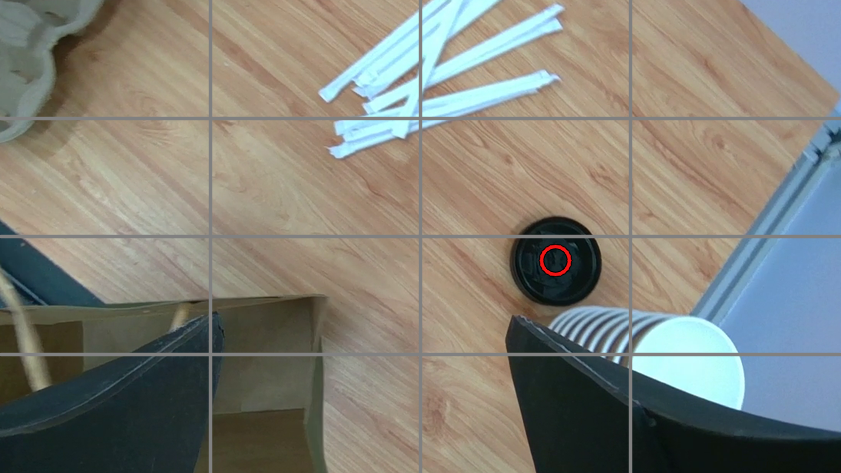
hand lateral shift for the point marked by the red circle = 19.3 centimeters right.
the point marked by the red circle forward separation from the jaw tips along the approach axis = 24.7 centimeters.
